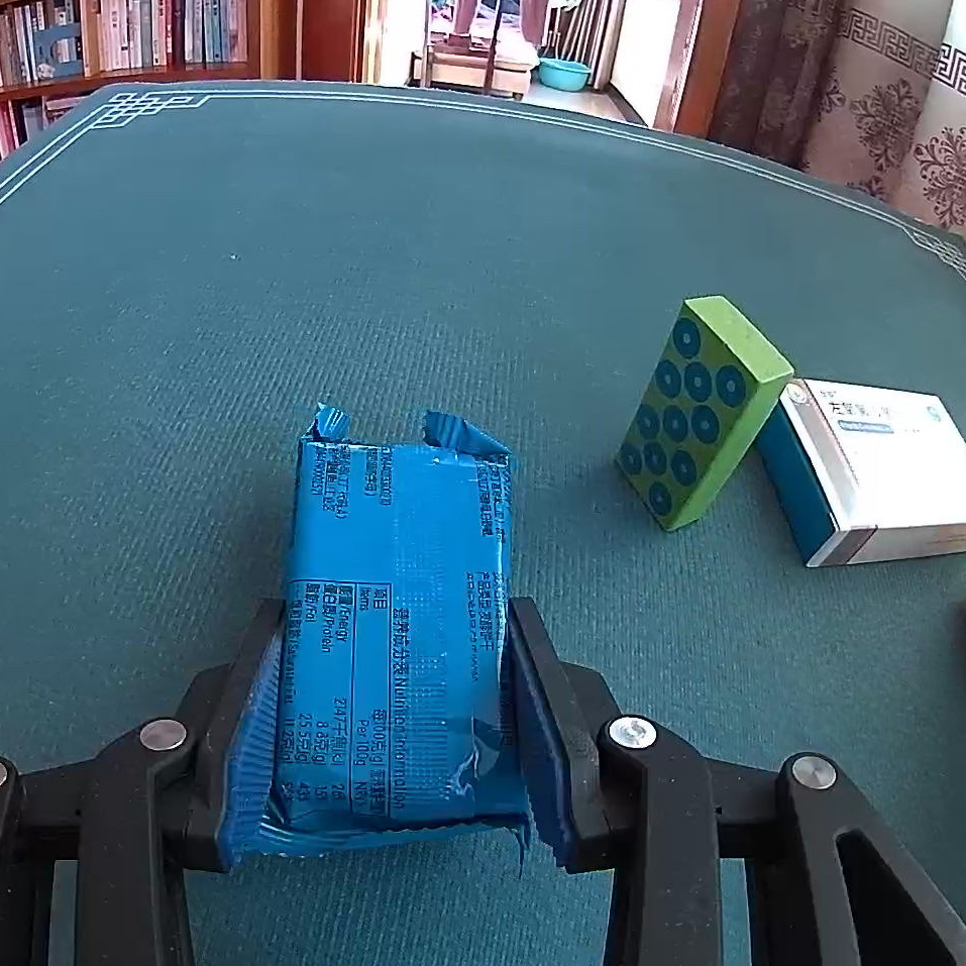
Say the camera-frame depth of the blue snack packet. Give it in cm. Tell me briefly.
The depth is 9.5 cm.
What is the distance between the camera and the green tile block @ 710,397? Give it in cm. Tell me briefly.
About 13.3 cm.
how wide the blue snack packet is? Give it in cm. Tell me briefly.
Somewhere near 3.8 cm.
